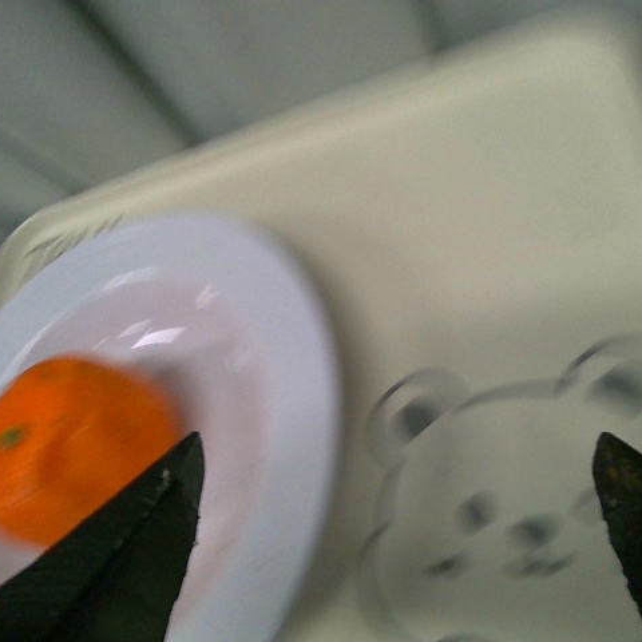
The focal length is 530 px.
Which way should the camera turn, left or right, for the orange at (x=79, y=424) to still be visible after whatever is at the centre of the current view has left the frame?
left
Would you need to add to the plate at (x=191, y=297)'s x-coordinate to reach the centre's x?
yes
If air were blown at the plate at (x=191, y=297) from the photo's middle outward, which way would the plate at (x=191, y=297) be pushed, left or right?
left
